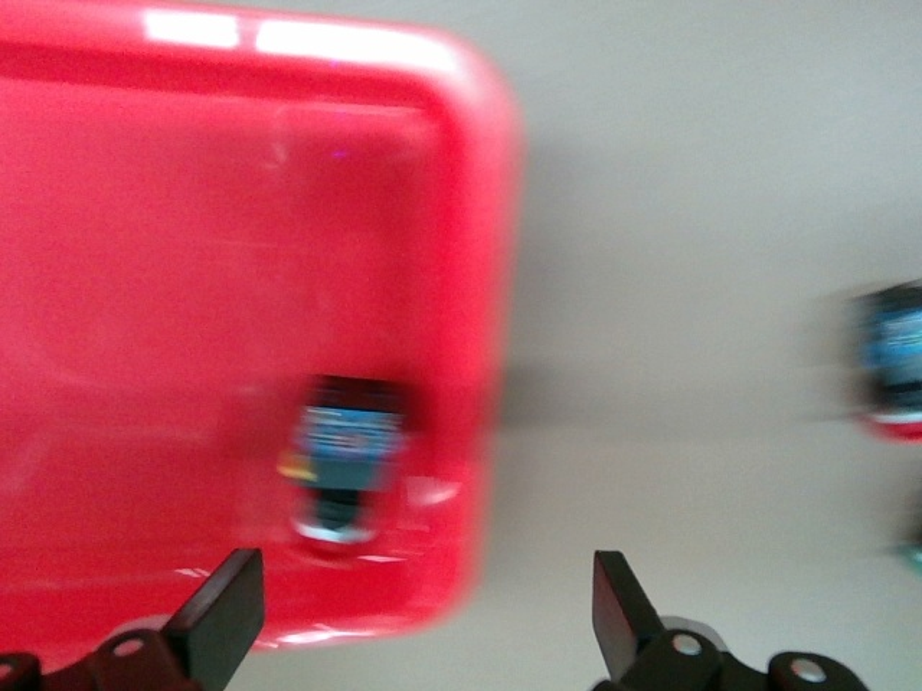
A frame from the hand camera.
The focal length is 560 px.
> Give the along-axis distance from the fingertip plane to the blue-based button at [347, 461]. [cm] No need to be exact. Say it as you would aloud.
Six centimetres.
> Up or down, in the image from the gripper's camera, to point the fingers at the blue-based button at [347, 461]?
Up.
> Which way must you shift to be aligned with the blue-based button at [347, 461]: left or right?
Left.
